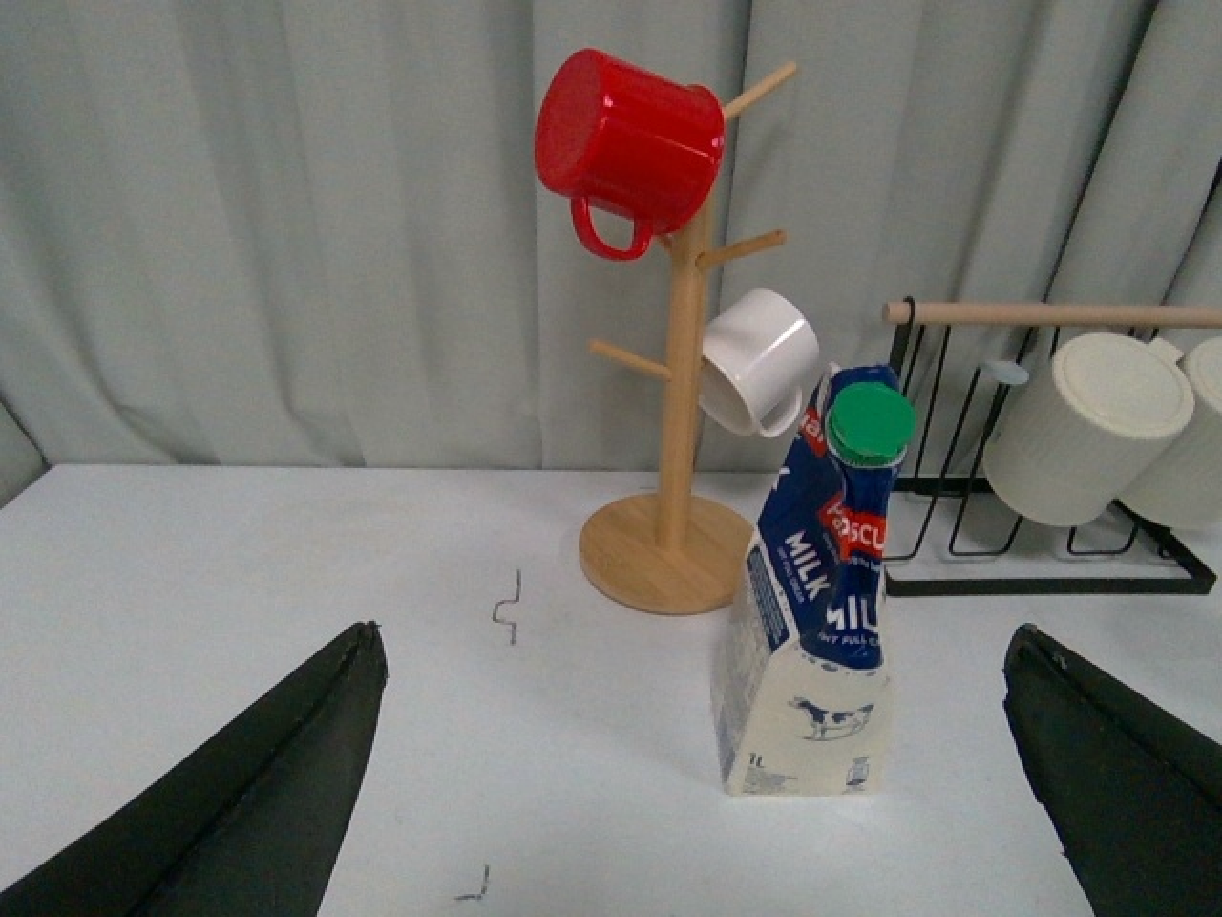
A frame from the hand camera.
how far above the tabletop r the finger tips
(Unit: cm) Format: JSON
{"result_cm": 26.4}
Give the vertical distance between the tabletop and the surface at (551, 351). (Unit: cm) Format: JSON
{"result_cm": 12.2}
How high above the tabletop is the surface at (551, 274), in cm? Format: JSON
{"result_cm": 18.0}
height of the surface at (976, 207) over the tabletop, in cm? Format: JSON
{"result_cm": 22.4}
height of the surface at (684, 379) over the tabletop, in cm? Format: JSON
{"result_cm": 14.3}
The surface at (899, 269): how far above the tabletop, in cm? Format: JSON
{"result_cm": 18.0}
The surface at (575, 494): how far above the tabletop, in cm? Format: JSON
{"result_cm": 0.0}
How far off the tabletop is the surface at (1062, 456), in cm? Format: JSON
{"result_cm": 11.7}
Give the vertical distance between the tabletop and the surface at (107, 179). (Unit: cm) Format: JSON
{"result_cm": 23.9}
